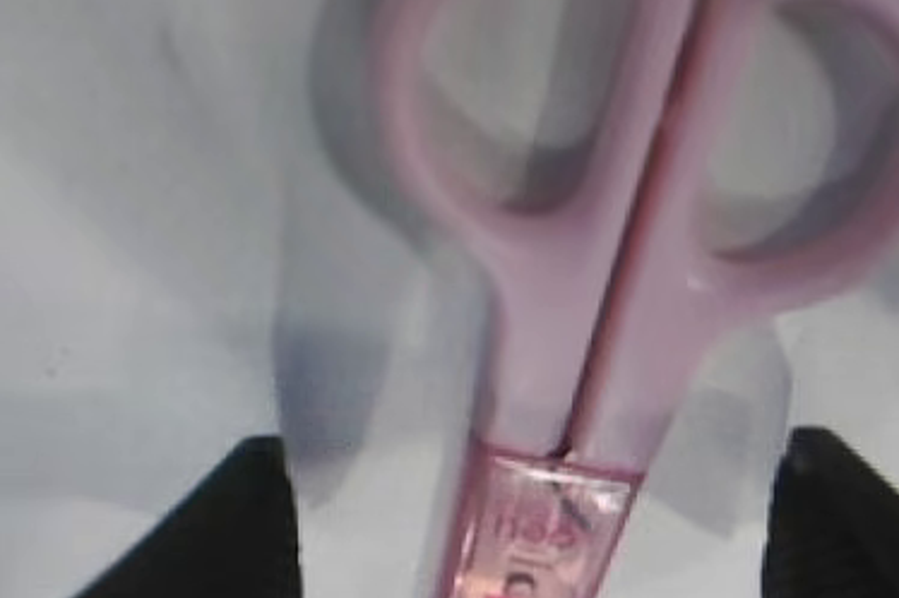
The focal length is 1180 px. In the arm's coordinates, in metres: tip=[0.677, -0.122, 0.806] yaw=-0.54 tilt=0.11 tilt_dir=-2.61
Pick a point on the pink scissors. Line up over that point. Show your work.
Pink scissors: pixel (618, 289)
Going straight down, the gripper lands at: (526, 468)
Error right in the image: about 0.009 m
Error up in the image: about 0.023 m
Image right, in the arm's axes = (cos(yaw), sin(yaw)) = (cos(-0.54), sin(-0.54)) = (0.858, -0.514)
Image up, in the arm's axes = (-sin(yaw), cos(yaw)) = (0.514, 0.858)
Move = error right * image right + error up * image up = 0.009 * (0.858, -0.514) + 0.023 * (0.514, 0.858) = (0.020, 0.015) m
Target = tip + move = (0.677, -0.122) + (0.020, 0.015) = (0.697, -0.107) m
Length of the move = sqrt(0.020^2 + 0.015^2) = 0.025 m
Lined up before moving (within 0.02 m)? 0.025 >= 0.02, so no
